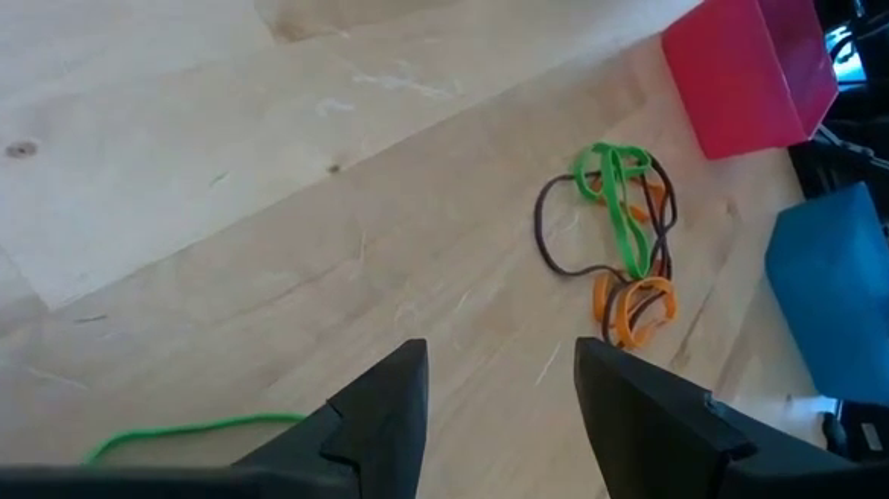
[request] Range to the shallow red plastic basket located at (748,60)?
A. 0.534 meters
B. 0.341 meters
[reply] B
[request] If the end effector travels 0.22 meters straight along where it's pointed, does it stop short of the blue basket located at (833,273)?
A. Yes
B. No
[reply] A
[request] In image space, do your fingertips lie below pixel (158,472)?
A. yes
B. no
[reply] B
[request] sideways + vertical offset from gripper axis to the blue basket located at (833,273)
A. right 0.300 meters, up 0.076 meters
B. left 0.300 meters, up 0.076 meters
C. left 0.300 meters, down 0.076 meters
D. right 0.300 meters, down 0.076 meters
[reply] D
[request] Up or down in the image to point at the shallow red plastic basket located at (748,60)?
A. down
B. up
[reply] B
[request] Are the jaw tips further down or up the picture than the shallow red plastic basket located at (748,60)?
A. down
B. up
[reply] A
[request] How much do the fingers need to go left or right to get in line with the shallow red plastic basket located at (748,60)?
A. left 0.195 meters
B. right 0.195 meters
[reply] B
